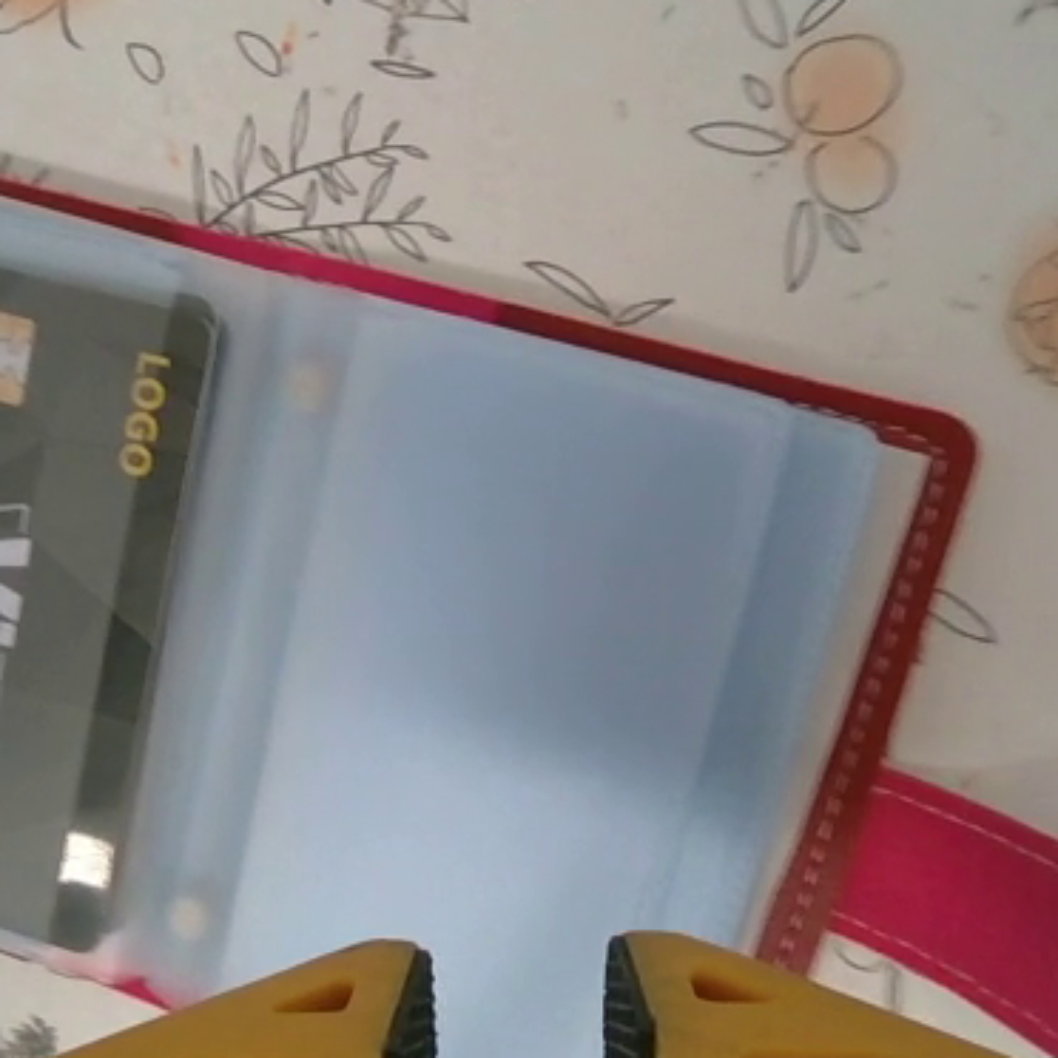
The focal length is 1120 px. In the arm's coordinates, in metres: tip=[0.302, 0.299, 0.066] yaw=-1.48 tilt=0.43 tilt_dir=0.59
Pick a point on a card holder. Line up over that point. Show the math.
Card holder: at (541, 618)
Where the gripper would land: (604, 820)
Offset right in the image: about -0.008 m
Offset up in the image: about 0.026 m
Image right, in the arm's axes = (cos(yaw), sin(yaw)) = (cos(-1.48), sin(-1.48)) = (0.091, -0.996)
Image up, in the arm's axes = (-sin(yaw), cos(yaw)) = (0.996, 0.091)
Move = offset right * image right + offset up * image up = -0.008 * (0.091, -0.996) + 0.026 * (0.996, 0.091) = (0.025, 0.010) m
Goal = tip + move = (0.302, 0.299) + (0.025, 0.010) = (0.327, 0.309) m
Distance to move = sqrt(0.025^2 + 0.010^2) = 0.027 m
Lined up to begin with (within 0.02 m)? 0.027 >= 0.02, so no
